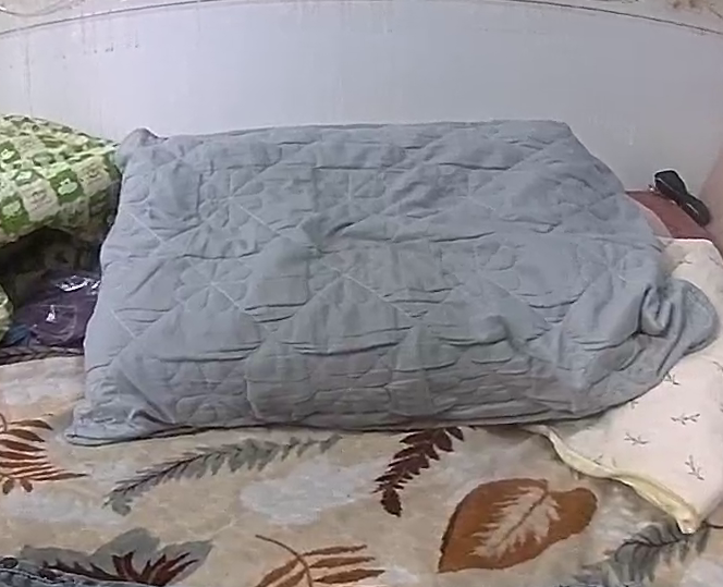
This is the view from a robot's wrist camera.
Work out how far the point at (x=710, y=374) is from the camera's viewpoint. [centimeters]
58.5 cm.
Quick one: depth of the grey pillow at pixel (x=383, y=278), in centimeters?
65.2 cm.
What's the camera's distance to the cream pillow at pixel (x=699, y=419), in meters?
0.548 m.
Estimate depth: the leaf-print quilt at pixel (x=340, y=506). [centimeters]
53.7 cm.
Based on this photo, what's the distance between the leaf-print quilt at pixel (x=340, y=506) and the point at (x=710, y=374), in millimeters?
377 mm.
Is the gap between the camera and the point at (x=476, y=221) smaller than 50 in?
Yes.
